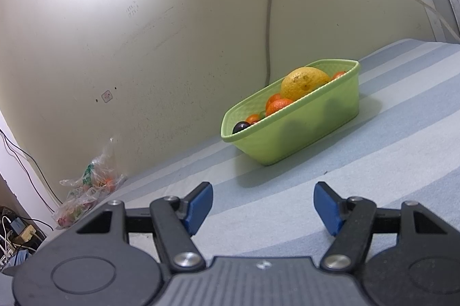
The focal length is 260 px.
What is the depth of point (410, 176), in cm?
15.3
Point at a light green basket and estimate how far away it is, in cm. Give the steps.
Location: (323, 110)
Edge pixels: (234, 144), (357, 78)
Span in the image = sqrt((357 - 234)^2 + (144 - 78)^2) = 140 px
Real span ≈ 14.9 cm
Depth = focal length * real span / span in the image = 260 * 14.9 / 140 = 27.7 cm
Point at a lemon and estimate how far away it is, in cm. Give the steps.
Location: (303, 80)
Edge pixels: (280, 93), (321, 70)
Span in the image = sqrt((321 - 280)^2 + (93 - 70)^2) = 47 px
Real span ≈ 5.7 cm
Depth = focal length * real span / span in the image = 260 * 5.7 / 47 = 31.5 cm
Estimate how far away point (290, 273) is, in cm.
5.3
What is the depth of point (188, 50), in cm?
51.0
